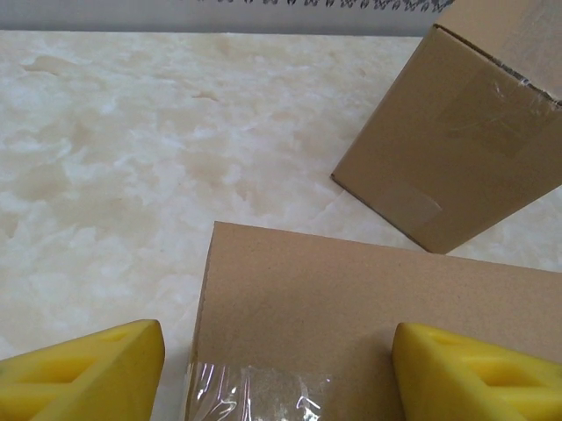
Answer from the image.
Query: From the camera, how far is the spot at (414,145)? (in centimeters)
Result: 27.0 centimeters
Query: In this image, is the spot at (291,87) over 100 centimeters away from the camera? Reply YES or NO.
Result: NO
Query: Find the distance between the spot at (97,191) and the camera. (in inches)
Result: 11.0 inches
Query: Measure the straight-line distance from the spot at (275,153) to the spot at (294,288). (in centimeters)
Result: 26.4 centimeters
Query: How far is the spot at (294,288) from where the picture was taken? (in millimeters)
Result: 100 millimeters
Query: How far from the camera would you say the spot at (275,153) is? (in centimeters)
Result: 35.1 centimeters
